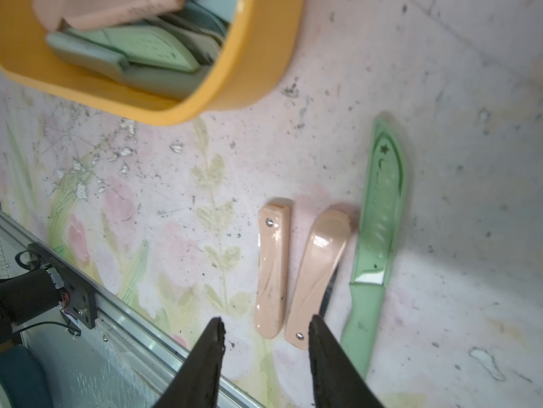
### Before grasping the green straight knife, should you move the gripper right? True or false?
true

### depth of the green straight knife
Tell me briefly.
12.4 cm or so.

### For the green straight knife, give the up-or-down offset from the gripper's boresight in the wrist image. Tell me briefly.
Approximately 1.5 cm up.

